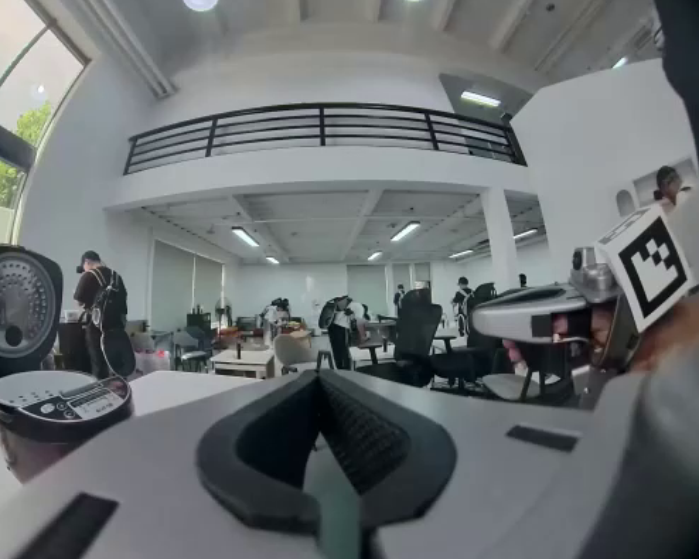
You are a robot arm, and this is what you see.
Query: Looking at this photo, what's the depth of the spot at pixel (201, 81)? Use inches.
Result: The depth is 85.5 inches.
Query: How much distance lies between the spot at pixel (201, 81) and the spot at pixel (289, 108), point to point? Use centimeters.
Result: It's about 194.0 centimeters.
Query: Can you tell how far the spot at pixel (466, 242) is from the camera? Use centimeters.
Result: Somewhere near 546.5 centimeters.
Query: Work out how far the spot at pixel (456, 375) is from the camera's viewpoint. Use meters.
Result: It's roughly 1.925 meters from the lens.
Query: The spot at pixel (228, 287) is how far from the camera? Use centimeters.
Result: Around 561.9 centimeters.
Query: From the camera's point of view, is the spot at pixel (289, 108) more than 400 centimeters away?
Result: No.
